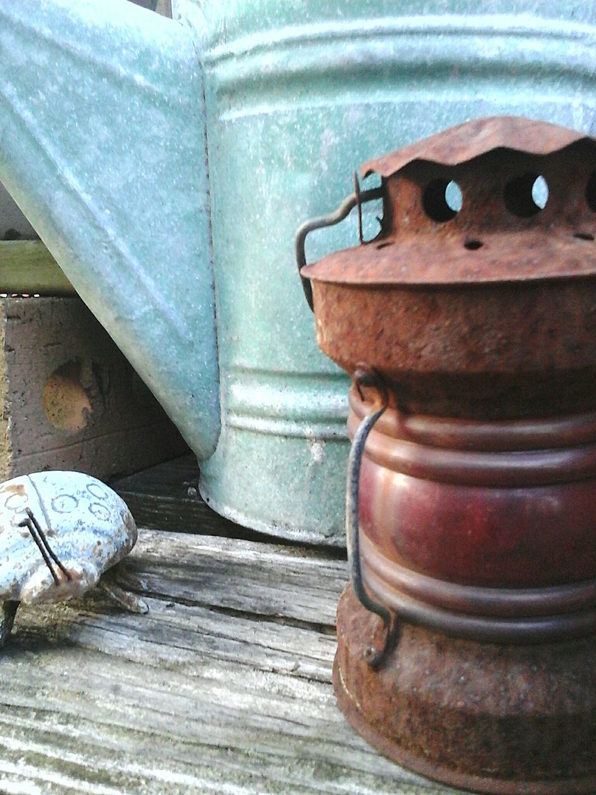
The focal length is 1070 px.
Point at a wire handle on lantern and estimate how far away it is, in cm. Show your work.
Location: (355, 507)
Endpoints: (360, 369), (372, 667)
Span in pixels = sqrt((372 - 360)**2 + (667 - 369)**2) = 298 px
True span ~ 9.0 cm
Depth = focal length * true span / span in pixels = 1070 * 9.0 / 298 = 32.3 cm
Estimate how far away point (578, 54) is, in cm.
41.9
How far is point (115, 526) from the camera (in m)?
0.415
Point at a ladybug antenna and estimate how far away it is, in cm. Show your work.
Location: (44, 546)
Endpoints: (25, 508), (69, 579)
Span in pixels = sqrt((69 - 25)**2 + (579 - 508)**2) = 84 px
True span ~ 3.0 cm
Depth = focal length * true span / span in pixels = 1070 * 3.0 / 84 = 38.2 cm
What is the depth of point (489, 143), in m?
0.304
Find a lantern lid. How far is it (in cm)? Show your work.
Location: (477, 143)
Endpoints: (360, 169), (589, 136)
Span in pixels = sqrt((589 - 360)**2 + (169 - 136)**2) = 231 px
True span ~ 6.7 cm
Depth = focal length * true span / span in pixels = 1070 * 6.7 / 231 = 31.0 cm
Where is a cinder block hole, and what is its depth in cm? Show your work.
Location: (67, 399)
Endpoints: (64, 364), (68, 432)
Span in pixels = sqrt((68 - 64)**2 + (432 - 364)**2) = 68 px
True span ~ 3.6 cm
Depth = focal length * true span / span in pixels = 1070 * 3.6 / 68 = 56.6 cm
